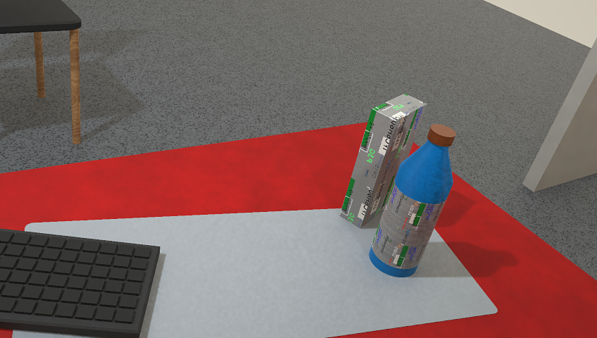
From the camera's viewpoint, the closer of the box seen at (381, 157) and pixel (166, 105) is the box seen at (381, 157).
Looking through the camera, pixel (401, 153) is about 76 centimetres away.
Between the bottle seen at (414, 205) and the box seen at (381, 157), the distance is 10 centimetres.
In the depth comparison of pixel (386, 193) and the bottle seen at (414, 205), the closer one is the bottle seen at (414, 205).
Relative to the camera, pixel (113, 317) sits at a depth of 54 centimetres.
